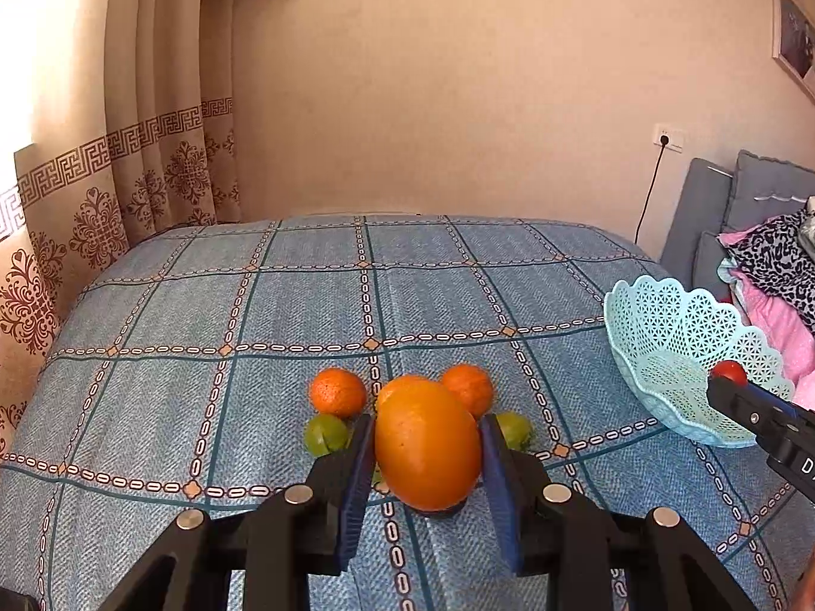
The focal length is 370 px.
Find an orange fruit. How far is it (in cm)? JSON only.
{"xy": [427, 436], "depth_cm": 10.8}
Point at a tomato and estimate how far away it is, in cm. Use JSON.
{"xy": [729, 369], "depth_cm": 15.8}
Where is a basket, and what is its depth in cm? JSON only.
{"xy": [669, 336], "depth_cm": 33.7}
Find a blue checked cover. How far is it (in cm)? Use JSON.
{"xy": [171, 399], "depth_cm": 23.8}
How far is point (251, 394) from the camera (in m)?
0.256
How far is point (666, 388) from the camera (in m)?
0.290
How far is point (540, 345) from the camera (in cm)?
33.6
